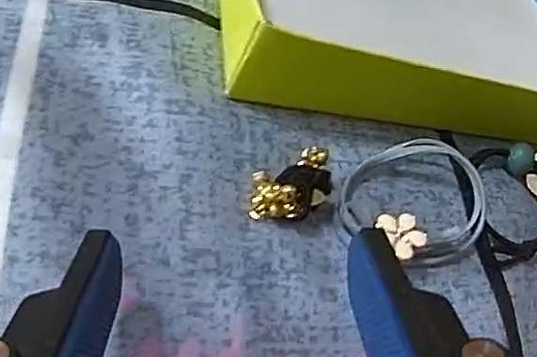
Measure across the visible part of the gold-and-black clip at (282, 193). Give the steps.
Real size ≈ 2.6 cm
Opposite edges: (247, 210), (329, 172)
Size in pixels = √((329 - 247)² + (210 - 172)²) = 90 px
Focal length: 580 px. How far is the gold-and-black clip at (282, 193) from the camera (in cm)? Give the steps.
Depth = focal length × real size / size in pixels = 580 × 2.6 / 90 = 16.8 cm
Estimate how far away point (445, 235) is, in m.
0.180
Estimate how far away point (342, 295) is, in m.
0.156
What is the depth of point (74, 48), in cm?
18.1
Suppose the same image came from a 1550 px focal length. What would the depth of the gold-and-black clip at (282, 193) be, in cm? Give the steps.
Depth = focal length × real size / size in pixels = 1550 × 2.6 / 90 = 44.8 cm
